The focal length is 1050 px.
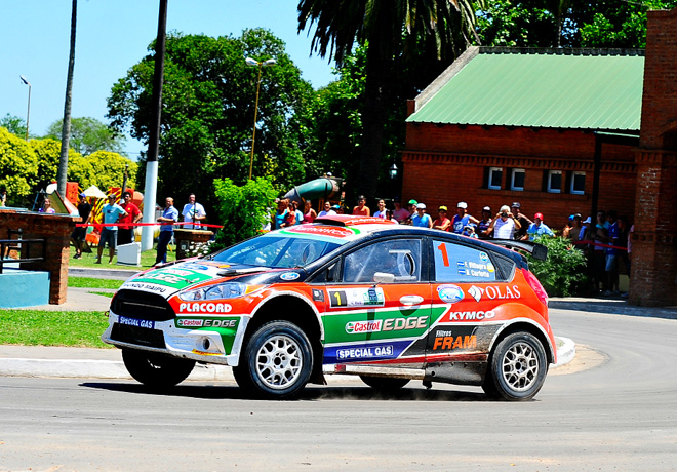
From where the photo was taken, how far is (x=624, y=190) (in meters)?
34.1

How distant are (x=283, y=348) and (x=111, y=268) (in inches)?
717

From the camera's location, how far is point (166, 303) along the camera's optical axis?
9.13 m

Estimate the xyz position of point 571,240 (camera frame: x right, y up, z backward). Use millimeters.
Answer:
(5881, -116, -26500)

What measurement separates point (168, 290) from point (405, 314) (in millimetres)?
2329

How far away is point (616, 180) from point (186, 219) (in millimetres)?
14172

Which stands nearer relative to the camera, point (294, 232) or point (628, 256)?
point (294, 232)

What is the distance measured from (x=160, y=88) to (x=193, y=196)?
405cm

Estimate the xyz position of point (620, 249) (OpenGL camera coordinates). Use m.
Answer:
(7.09, -0.35, -26.47)

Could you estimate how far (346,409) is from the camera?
9289 millimetres

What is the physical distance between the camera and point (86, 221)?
34.2 metres

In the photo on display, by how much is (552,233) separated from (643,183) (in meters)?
2.57

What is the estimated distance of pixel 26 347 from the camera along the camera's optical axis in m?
11.5

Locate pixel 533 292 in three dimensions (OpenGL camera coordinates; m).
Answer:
(2.06, -0.60, -11.09)

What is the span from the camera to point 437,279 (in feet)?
34.2

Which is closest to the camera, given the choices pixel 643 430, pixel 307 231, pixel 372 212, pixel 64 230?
pixel 643 430

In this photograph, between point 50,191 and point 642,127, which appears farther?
point 642,127

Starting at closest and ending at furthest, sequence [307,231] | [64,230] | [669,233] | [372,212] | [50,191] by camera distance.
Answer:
[307,231] < [64,230] < [50,191] < [669,233] < [372,212]

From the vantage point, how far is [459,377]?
10.4 m

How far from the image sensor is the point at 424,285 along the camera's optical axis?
1030 cm

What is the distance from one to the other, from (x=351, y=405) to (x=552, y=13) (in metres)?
48.7

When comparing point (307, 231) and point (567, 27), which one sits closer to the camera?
point (307, 231)

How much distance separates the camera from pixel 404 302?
10.1 m
